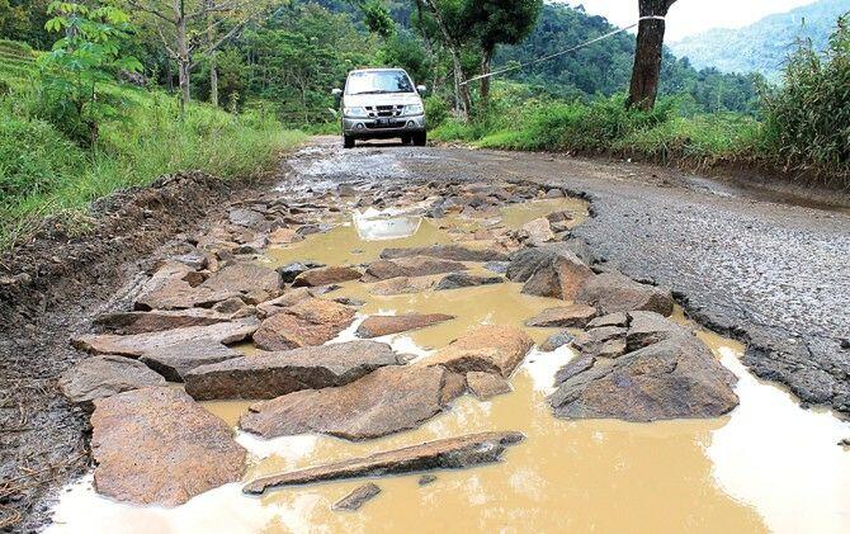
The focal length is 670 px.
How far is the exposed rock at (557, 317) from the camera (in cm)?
284.3
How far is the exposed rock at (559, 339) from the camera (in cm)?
264.3
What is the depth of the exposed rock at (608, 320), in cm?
267.4
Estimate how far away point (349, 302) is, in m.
3.32
